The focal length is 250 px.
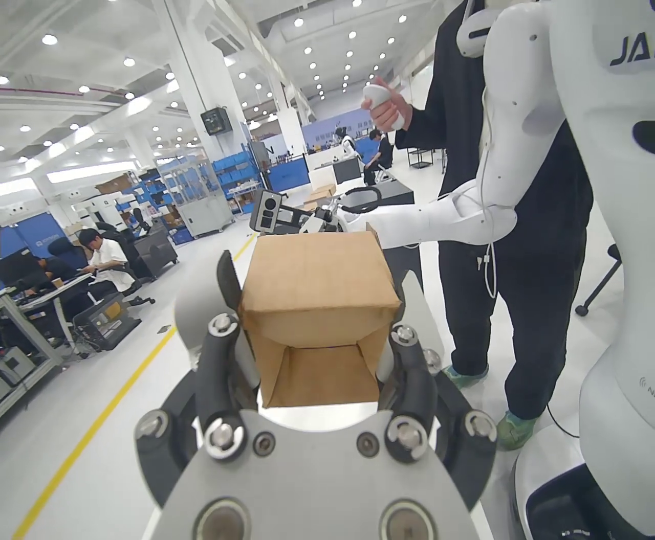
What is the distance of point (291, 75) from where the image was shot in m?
6.41

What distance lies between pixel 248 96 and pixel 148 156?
2949 mm

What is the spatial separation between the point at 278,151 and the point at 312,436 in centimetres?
716.2

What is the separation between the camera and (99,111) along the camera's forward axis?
5061mm

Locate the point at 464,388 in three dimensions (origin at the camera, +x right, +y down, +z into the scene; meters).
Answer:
(0.710, 0.565, 1.171)

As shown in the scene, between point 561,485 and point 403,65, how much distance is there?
28.820 ft

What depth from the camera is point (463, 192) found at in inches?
18.34

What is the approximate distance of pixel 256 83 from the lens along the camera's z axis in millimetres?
6075

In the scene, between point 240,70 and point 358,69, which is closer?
point 240,70

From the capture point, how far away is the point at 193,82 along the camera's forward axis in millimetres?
4392

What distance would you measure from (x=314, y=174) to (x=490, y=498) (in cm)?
259.2

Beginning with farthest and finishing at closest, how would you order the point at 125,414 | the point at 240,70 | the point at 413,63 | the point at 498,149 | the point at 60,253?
the point at 413,63 → the point at 240,70 → the point at 60,253 → the point at 125,414 → the point at 498,149

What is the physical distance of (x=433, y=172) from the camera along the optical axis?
15.117 ft

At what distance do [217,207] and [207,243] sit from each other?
0.84 metres

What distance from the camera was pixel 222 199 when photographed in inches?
206.22

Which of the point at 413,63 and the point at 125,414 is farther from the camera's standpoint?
the point at 413,63

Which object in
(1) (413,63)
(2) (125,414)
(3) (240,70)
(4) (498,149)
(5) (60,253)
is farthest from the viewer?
(1) (413,63)

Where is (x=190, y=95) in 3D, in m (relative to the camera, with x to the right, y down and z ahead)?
(-2.480, -3.405, 4.477)

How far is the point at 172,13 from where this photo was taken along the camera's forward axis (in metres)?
3.43

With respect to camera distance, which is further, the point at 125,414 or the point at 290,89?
the point at 290,89

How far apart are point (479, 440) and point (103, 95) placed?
25.531 feet

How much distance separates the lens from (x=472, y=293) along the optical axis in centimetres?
85.2

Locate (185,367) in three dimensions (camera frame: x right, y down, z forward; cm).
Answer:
(-101.1, 70.9, 180.5)
